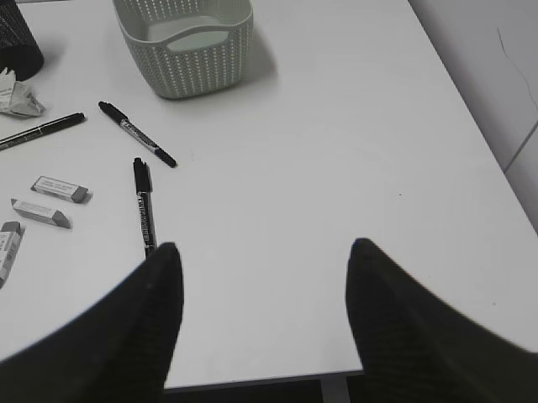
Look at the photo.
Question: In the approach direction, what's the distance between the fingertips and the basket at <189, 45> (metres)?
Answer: 0.423 m.

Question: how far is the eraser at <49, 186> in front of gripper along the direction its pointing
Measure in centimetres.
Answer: 29.1 cm.

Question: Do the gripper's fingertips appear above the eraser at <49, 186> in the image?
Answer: Nope.

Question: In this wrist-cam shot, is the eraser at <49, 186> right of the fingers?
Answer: Nope.

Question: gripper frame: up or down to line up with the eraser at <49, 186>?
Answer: Down.

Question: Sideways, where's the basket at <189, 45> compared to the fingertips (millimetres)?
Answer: 84 mm to the left.

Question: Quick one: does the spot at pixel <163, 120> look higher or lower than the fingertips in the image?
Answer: Higher.

